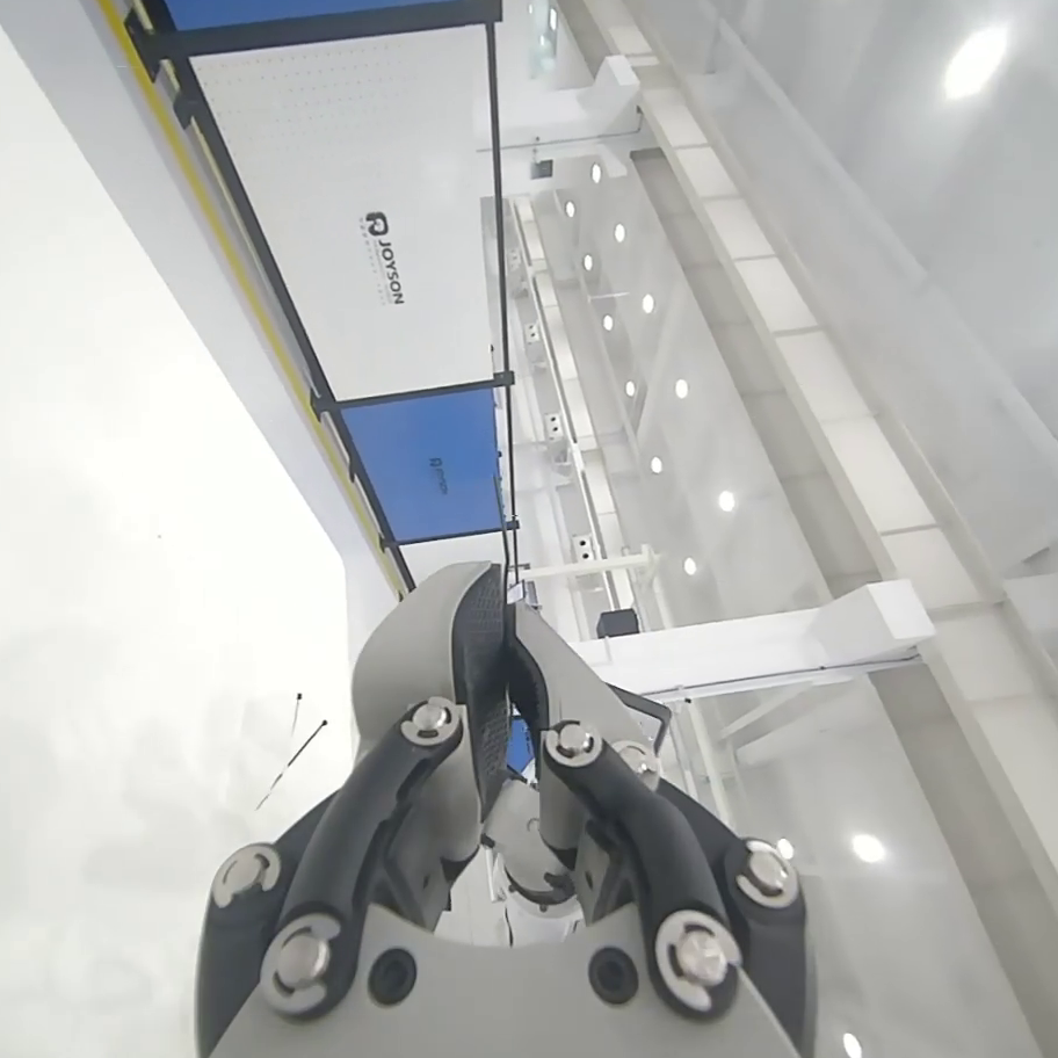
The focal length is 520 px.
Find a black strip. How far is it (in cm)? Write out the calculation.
Position in the image: (468, 9)
Edge pixels: (146, 46), (501, 7)
Span in pixels = sqrt((501 - 146)**2 + (46 - 7)**2) = 357 px
Physical span ~ 108.6 cm
Depth = focal length * physical span / span in pixels = 520 * 108.6 / 357 = 158.2 cm
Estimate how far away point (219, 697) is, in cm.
42.3
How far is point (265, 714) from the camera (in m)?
0.500
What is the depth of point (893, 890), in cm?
336.7
